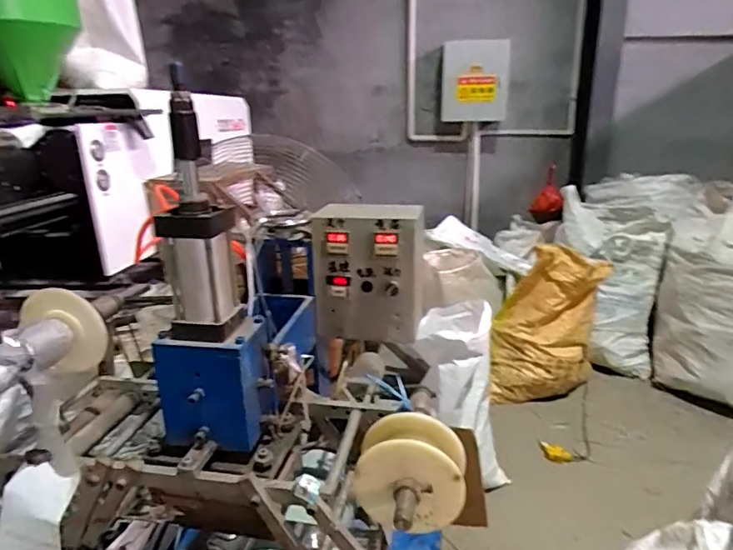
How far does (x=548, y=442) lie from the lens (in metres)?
2.44

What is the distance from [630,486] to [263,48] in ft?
8.90

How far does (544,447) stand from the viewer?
2389 mm

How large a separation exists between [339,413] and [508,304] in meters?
2.11

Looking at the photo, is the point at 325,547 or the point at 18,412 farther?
the point at 18,412

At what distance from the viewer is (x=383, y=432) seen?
66.6 cm

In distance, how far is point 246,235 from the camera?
930 millimetres

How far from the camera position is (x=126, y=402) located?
0.84 meters

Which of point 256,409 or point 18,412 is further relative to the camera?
point 18,412

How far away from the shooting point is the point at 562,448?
240.2 cm

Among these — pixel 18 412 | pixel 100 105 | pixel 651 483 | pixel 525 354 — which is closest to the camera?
pixel 18 412

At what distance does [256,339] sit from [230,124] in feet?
7.62

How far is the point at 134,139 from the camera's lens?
1.91 metres

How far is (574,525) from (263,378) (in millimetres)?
1869

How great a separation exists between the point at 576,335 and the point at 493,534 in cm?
109.0

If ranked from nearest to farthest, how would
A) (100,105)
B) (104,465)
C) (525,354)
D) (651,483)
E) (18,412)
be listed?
1. (104,465)
2. (18,412)
3. (100,105)
4. (651,483)
5. (525,354)

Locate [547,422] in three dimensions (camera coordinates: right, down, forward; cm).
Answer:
(96.3, 78.2, 262.6)

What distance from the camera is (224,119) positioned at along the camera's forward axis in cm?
267.7

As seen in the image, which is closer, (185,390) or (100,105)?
(185,390)

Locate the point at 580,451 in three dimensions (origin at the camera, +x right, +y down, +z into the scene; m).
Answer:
(1.042, 0.856, 2.399)

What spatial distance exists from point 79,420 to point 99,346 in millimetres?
147

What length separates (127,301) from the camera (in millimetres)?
1959

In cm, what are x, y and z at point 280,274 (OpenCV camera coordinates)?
(-19.1, -0.1, 109.3)
